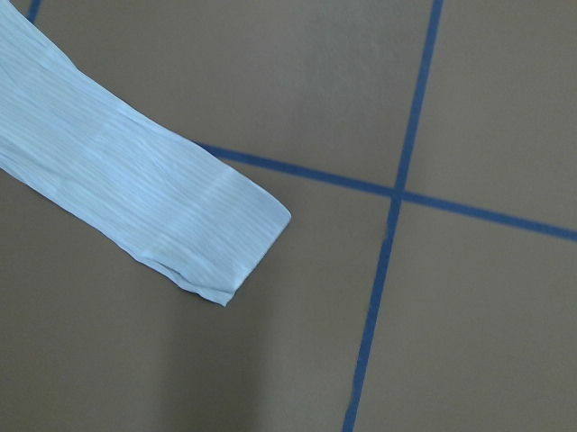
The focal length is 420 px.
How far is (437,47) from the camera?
416 mm

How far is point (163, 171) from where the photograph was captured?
0.40m

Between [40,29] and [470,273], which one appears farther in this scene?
[40,29]

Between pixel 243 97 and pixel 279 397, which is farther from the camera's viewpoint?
pixel 243 97

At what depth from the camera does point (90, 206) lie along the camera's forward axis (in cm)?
40.0

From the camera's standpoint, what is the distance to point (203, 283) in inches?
15.34

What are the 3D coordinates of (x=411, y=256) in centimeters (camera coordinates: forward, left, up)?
(39.4, -11.5, -3.9)

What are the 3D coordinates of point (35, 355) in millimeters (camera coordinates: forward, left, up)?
(385, 235, -131)

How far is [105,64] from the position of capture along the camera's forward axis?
0.42 meters

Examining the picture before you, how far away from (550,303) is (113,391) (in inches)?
16.26

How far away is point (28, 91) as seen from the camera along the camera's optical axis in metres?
0.41

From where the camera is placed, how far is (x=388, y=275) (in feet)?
1.29

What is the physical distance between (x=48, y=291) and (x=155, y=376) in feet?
0.43

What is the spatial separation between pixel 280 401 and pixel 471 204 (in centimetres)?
25.7

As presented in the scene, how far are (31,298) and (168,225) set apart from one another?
0.14m

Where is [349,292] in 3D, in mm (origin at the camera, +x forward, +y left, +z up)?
(391, -56, -74)

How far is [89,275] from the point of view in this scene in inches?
15.49

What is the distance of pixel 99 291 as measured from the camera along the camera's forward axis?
392 millimetres

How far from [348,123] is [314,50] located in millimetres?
82

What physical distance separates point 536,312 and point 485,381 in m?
0.08
